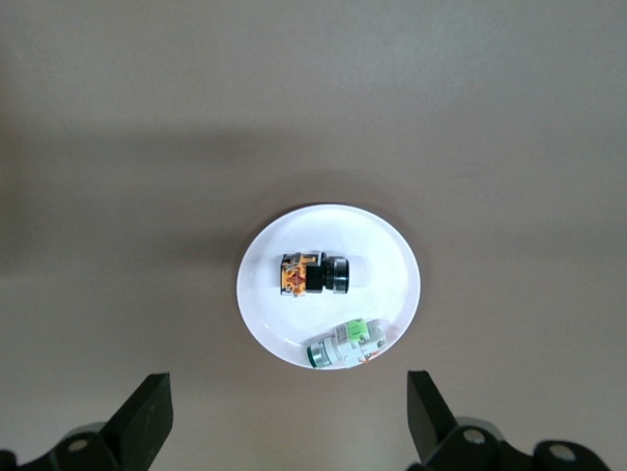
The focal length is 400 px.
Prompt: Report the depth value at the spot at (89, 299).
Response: 42.6cm.

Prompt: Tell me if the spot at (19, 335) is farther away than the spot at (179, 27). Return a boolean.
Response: True

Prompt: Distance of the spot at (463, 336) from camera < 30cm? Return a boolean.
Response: False

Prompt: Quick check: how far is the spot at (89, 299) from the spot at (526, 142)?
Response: 47.0cm.

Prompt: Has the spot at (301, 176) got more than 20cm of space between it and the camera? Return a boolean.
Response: True

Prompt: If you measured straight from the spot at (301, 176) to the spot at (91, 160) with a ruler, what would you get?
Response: 19.9cm.

